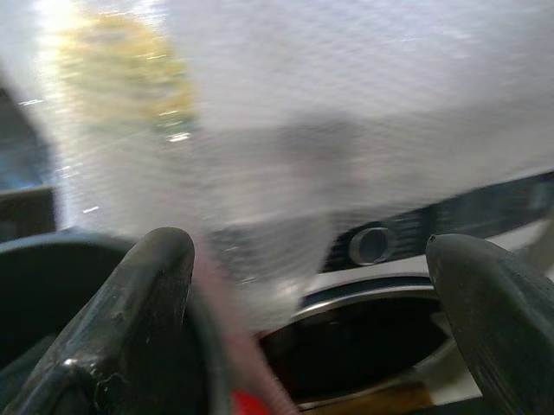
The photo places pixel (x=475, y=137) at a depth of 27.2 cm.
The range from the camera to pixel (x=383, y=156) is 27.5 cm.
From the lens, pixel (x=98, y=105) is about 19.5 cm away.
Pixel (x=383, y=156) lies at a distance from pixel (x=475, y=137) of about 7.5 cm.
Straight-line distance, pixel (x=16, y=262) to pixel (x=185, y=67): 17.7 cm.
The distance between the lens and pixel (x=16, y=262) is 23.7 cm.
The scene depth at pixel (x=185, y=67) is 19.8 cm.
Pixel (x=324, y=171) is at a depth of 27.7 cm.
